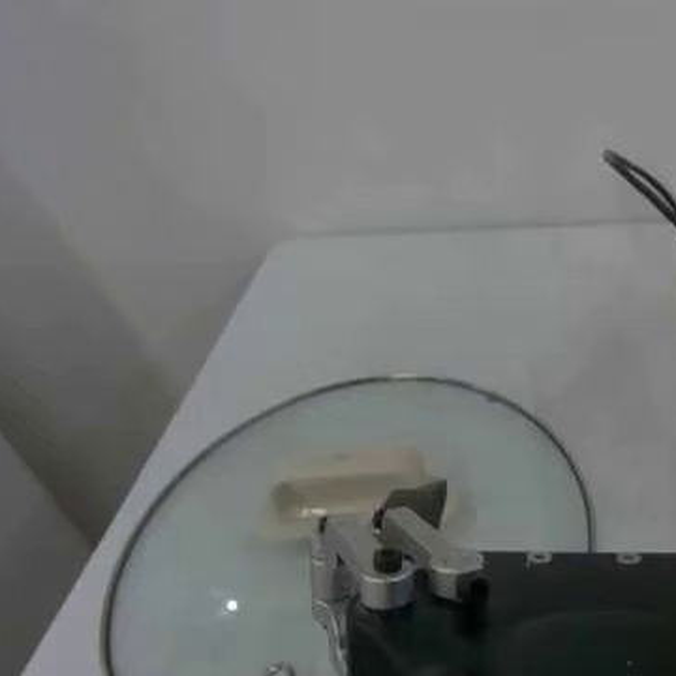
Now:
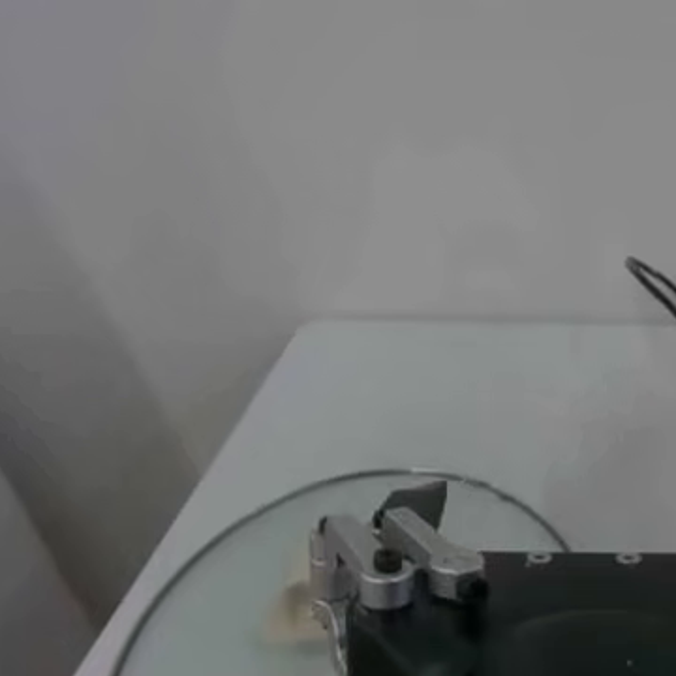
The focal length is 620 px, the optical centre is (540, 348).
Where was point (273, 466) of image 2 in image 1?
[253, 382]
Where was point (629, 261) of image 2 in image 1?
[608, 155]
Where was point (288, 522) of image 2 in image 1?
[271, 434]
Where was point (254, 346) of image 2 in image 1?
[224, 270]
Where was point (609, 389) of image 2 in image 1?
[591, 288]
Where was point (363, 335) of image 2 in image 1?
[336, 250]
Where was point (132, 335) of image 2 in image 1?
[95, 265]
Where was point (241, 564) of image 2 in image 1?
[229, 475]
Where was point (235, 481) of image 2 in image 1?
[216, 399]
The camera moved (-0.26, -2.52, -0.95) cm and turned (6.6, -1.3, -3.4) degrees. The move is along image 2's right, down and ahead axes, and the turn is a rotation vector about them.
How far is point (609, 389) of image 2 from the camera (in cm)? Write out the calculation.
Same point in image 1: (591, 288)
Lens distortion: small
Corrected for the turn = (591, 288) rotated by (-6.6, 1.3, 3.4) degrees = (606, 363)
Disparity in y = 363 - 389 = -26 px
Pixels from centre = 363 - 348 = 15 px
Depth = (focal length · move down - pixels from centre · move ahead) / disparity = (620 · (-2.52) - 15 · (-0.95)) / (-26) = (-1562.4 - (-14.25)) / (-26) = -1548.15 / (-26) = 59.5 cm
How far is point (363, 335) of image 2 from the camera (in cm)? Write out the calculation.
Same point in image 1: (336, 250)
Lens distortion: small
Corrected for the turn = (336, 250) rotated by (-6.6, 1.3, 3.4) degrees = (358, 311)
Disparity in y = 311 - 335 = -24 px
Pixels from centre = 311 - 348 = -37 px
Depth = (focal length · move down - pixels from centre · move ahead) / disparity = (620 · (-2.52) - (-37) · (-0.95)) / (-24) = (-1562.4 - 35.15) / (-24) = -1597.55 / (-24) = 66.6 cm
